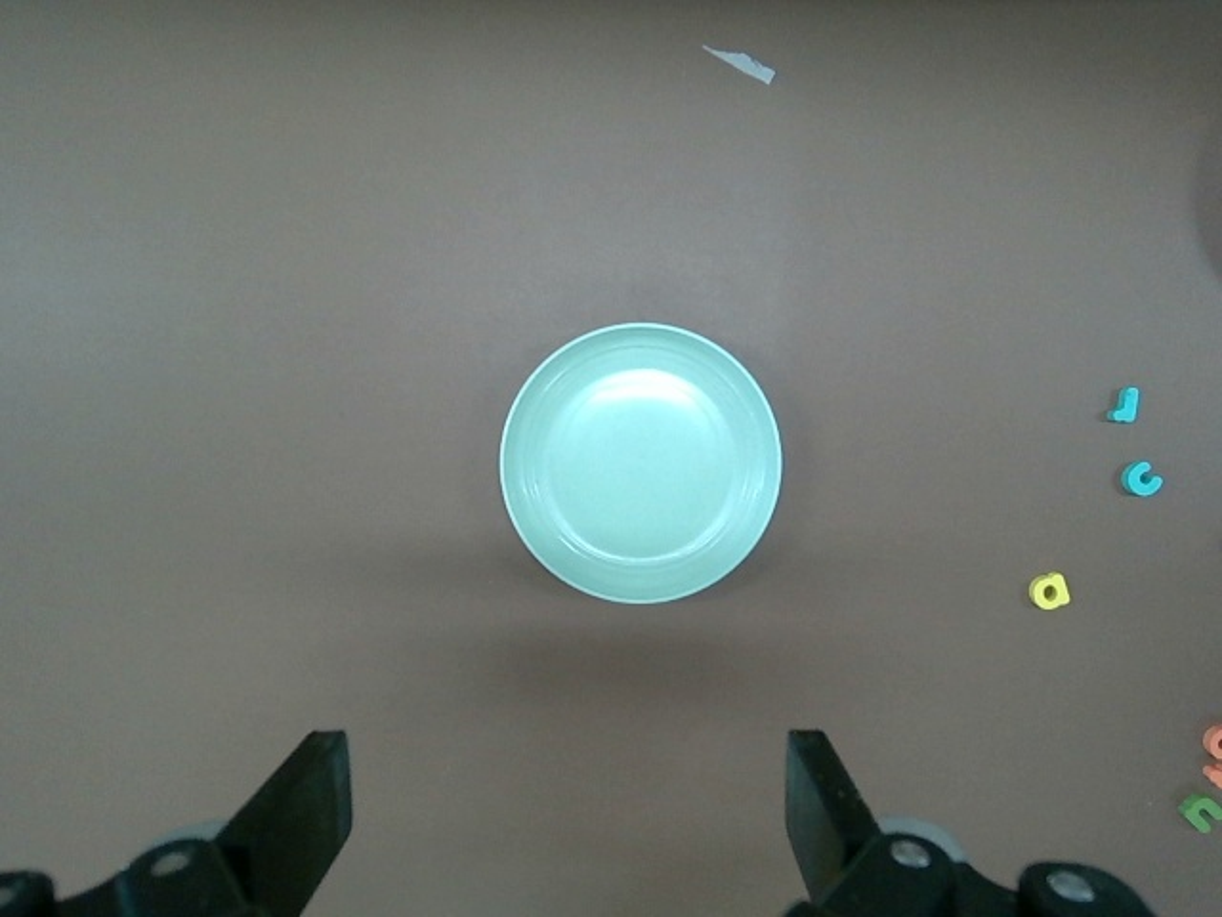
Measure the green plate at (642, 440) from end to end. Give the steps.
Actual span ≈ 19.8 cm
Edges: (501, 463), (781, 463)
Span in pixels = 781 - 501 = 280 px
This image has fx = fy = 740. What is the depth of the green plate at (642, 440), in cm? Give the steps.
Distance = focal length * actual span / span in pixels = 740 * 19.8 / 280 = 52.3 cm
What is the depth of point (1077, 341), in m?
0.534
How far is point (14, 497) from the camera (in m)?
0.555
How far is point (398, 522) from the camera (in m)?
0.552
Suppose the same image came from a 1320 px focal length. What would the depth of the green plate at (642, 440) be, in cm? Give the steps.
Distance = focal length * actual span / span in pixels = 1320 * 19.8 / 280 = 93.3 cm
